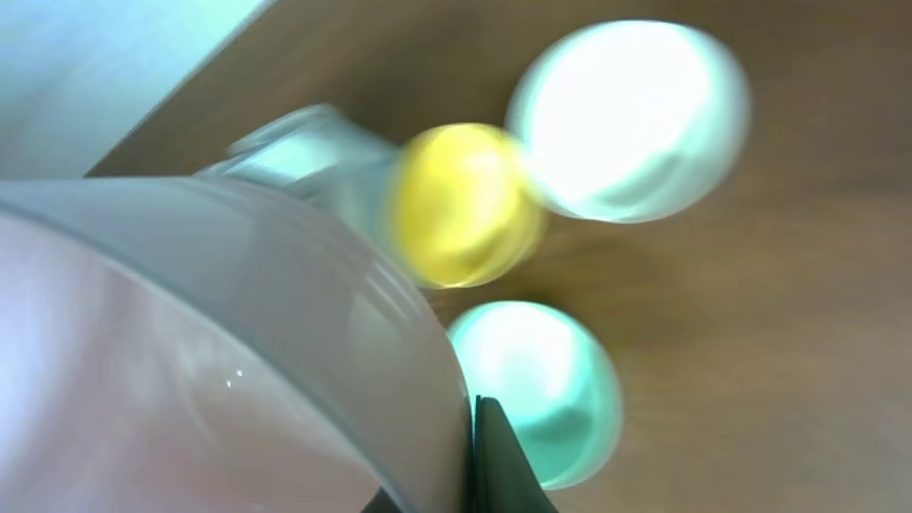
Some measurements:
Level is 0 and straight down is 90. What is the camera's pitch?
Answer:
56 degrees
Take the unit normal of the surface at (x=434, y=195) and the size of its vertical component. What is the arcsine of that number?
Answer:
25 degrees
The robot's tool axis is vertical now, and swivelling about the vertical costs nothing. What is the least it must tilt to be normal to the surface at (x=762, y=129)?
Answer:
0 degrees
